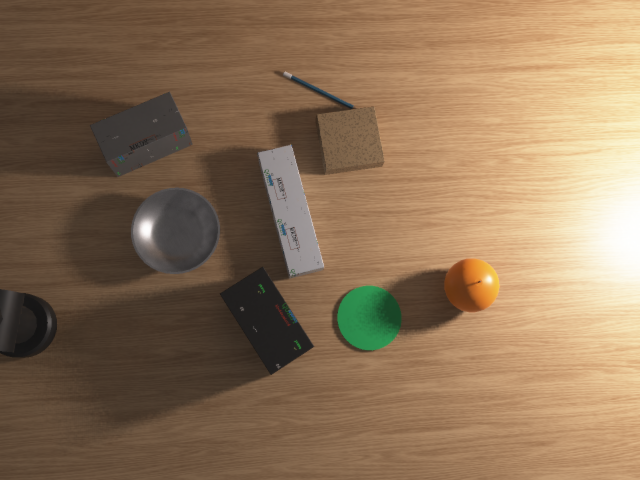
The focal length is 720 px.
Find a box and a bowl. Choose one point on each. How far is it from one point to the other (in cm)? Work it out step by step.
Box: at (141, 134), depth: about 101.0 cm
Bowl: at (175, 230), depth: about 106.3 cm
Gap across the image: about 13.8 cm
Depth gap = 106.3 - 101.0 = 5.3 cm
Distance = sqrt(gap across the image^2 + depth gap^2) = sqrt(13.8^2 + 5.3^2) = 14.8 cm
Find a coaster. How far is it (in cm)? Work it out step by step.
Pixel: (369, 317)
Opposite edges: (337, 318), (401, 318)
Size in the image = 401 - 337 = 64 px
Physical size: about 9.4 cm
Distance = focal length * physical size / size in the image = 720 * 9.4 / 64 = 105.8 cm
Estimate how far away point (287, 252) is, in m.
1.039
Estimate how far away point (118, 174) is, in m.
1.065
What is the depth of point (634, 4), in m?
1.187
